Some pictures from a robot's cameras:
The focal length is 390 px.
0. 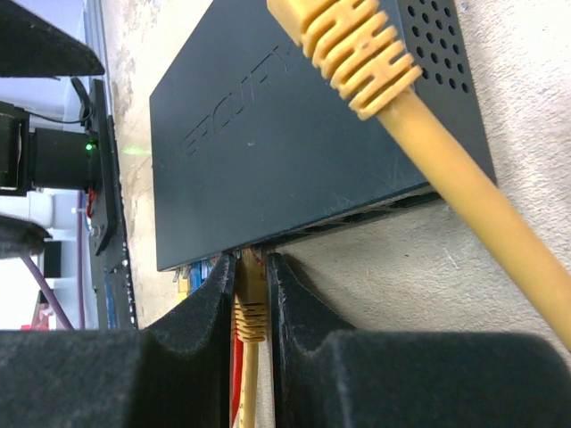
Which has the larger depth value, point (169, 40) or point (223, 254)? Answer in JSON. {"estimate": "point (169, 40)"}
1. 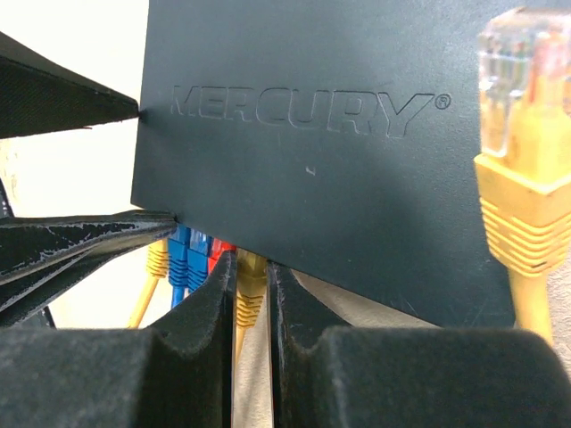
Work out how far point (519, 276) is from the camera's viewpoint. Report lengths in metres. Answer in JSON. {"estimate_m": 0.087}
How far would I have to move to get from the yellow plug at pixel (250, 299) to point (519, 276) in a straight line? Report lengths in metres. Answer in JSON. {"estimate_m": 0.088}
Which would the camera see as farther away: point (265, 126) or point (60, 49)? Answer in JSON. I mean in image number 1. {"estimate": "point (60, 49)"}
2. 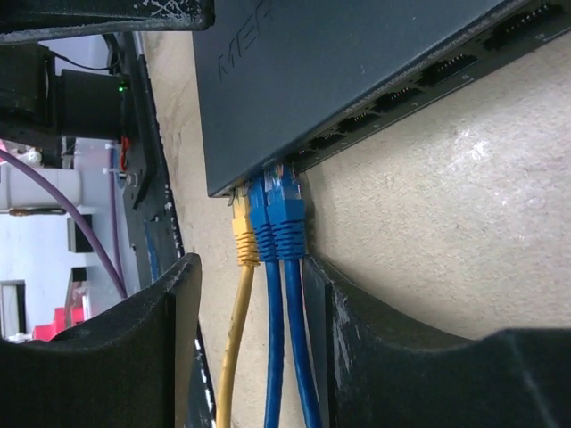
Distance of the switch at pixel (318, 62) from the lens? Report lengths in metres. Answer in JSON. {"estimate_m": 0.111}
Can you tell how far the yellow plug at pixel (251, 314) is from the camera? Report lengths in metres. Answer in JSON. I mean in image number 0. {"estimate_m": 0.141}
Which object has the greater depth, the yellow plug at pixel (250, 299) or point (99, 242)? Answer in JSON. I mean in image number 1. {"estimate": "yellow plug at pixel (250, 299)"}
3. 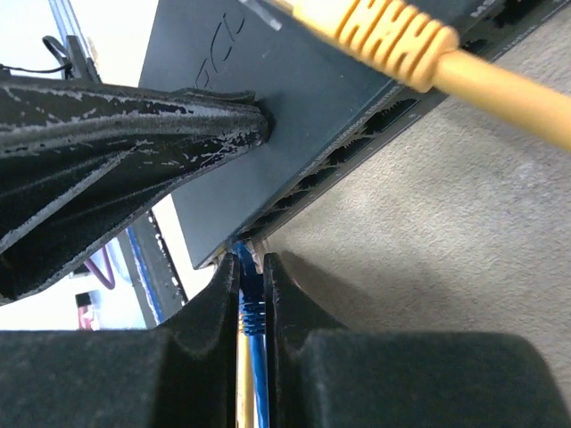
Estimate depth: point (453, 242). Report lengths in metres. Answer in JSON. {"estimate_m": 0.093}
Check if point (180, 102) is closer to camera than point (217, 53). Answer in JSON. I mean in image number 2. {"estimate": false}
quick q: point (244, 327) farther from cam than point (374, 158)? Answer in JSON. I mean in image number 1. {"estimate": true}
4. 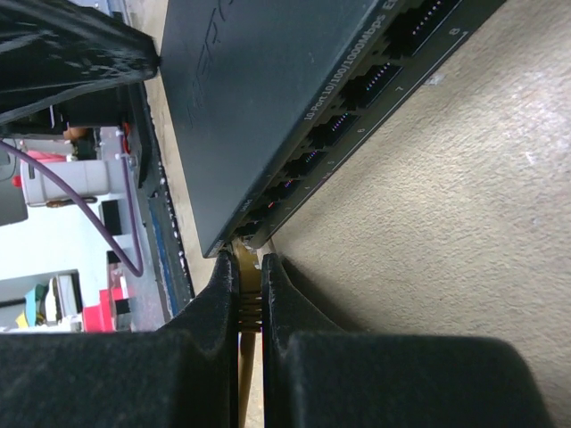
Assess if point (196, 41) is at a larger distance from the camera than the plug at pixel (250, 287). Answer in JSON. {"estimate": true}
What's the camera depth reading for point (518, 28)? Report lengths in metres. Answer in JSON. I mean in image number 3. {"estimate_m": 0.072}
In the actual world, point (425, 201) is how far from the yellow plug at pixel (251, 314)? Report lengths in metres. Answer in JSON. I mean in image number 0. {"estimate_m": 0.074}
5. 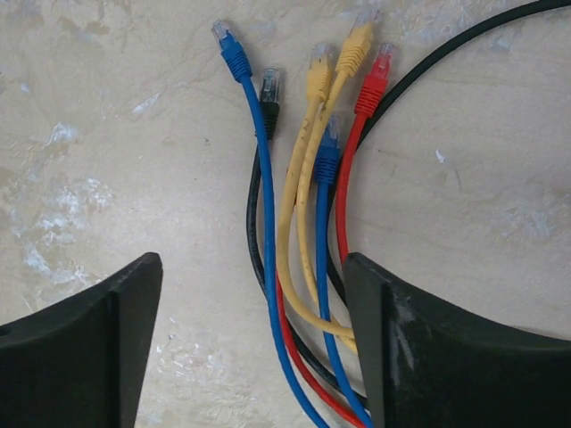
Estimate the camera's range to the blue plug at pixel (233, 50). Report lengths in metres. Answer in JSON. {"estimate_m": 0.236}
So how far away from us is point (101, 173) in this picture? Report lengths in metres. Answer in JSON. {"estimate_m": 0.271}
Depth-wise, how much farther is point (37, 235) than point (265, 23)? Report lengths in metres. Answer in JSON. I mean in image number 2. {"estimate_m": 2.233}
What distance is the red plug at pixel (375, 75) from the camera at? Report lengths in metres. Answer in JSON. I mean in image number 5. {"estimate_m": 0.228}
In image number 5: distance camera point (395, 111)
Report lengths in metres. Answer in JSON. {"estimate_m": 0.238}
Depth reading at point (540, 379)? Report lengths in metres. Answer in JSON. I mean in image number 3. {"estimate_m": 0.034}
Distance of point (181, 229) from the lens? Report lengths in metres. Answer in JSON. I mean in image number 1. {"estimate_m": 0.161}
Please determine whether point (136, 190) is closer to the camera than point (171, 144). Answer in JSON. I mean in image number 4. {"estimate": false}
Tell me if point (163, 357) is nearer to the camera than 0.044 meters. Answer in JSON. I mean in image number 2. {"estimate": false}
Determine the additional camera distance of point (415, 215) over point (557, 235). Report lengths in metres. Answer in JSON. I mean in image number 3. {"estimate_m": 0.025}
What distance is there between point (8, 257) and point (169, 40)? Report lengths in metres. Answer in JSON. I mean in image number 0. {"estimate_m": 0.201}
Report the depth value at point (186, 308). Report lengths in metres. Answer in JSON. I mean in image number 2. {"estimate_m": 0.111}
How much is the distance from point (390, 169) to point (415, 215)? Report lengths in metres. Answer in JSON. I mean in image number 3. {"estimate_m": 0.014}
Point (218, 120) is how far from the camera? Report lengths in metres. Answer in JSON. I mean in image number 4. {"estimate_m": 0.118}
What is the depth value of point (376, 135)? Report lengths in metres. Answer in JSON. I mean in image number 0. {"estimate_m": 0.086}
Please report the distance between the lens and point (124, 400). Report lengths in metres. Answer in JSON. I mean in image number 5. {"estimate_m": 0.103}
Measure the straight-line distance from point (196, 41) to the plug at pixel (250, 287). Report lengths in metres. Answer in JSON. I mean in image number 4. {"estimate_m": 0.084}
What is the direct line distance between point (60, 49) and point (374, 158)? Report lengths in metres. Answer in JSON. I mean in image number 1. {"estimate_m": 0.247}
